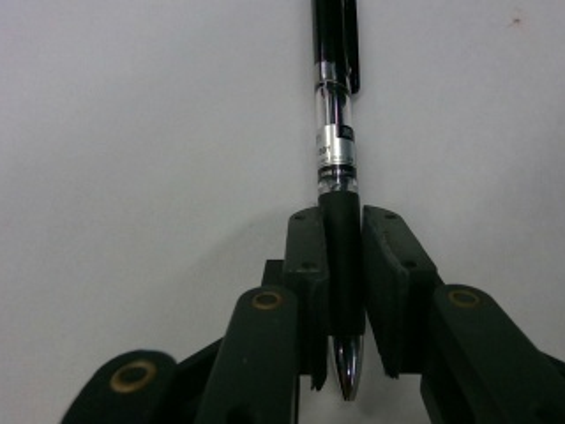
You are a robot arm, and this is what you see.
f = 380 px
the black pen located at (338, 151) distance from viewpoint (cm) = 10
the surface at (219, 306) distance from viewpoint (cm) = 11
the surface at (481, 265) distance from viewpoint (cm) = 11
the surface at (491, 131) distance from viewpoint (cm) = 12
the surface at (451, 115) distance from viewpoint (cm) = 13
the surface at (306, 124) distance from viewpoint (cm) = 13
